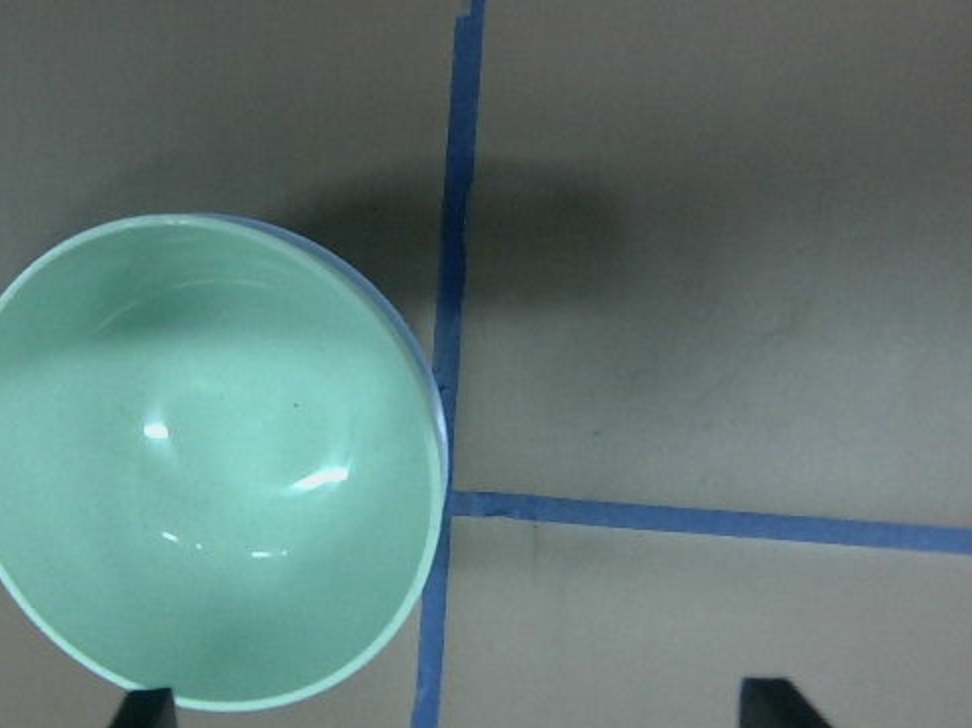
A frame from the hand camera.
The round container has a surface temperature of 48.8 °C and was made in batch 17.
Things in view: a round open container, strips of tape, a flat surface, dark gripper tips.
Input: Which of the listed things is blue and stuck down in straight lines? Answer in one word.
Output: Tape
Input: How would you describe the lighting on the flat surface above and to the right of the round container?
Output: It is rather dim, with a soft dark shadow.
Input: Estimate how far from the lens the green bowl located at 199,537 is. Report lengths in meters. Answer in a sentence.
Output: In camera coordinates, the green bowl located at 199,537 has a depth of 0.343 m.
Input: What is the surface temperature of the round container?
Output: 48.8 °C
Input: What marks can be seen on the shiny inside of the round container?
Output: There are small bright white reflections on its smooth inside.
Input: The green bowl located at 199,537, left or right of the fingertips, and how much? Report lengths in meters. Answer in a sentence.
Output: In the left-right direction, the green bowl located at 199,537 is displaced from the claw by 0.081 m to the left.
